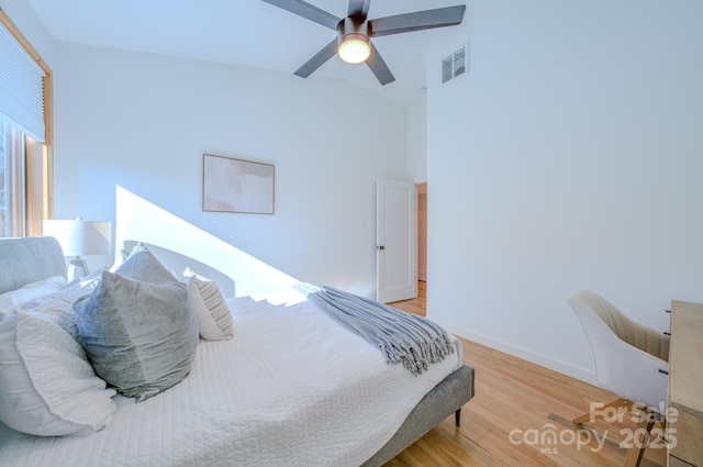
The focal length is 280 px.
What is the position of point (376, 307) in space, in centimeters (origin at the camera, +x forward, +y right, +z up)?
(191, 17, -51)

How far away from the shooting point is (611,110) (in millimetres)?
2006

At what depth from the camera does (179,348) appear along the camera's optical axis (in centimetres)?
109

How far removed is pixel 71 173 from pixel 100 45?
1211 millimetres

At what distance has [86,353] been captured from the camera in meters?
0.97

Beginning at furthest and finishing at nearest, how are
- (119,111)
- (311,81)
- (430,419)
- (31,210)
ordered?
(311,81), (119,111), (31,210), (430,419)

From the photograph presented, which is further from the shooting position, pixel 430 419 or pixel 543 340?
pixel 543 340

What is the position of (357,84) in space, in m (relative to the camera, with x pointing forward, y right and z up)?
(4.05, 0.09, 2.20)

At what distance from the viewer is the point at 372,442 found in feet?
3.82

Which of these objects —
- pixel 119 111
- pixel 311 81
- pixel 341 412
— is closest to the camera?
pixel 341 412

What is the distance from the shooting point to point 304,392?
41.9 inches

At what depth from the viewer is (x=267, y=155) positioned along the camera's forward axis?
3404mm

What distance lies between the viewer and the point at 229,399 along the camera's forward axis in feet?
3.24

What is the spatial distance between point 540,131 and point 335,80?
2728 millimetres

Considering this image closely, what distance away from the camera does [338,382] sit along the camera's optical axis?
1.14 m

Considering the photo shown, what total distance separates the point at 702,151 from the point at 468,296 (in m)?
1.95

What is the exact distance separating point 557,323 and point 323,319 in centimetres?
196

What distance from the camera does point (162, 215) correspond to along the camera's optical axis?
2.83 m

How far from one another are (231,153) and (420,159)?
2842 millimetres

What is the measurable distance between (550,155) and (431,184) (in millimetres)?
1254

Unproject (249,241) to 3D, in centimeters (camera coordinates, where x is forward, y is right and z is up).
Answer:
(330, -122, -9)

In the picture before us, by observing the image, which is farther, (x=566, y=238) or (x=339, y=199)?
(x=339, y=199)
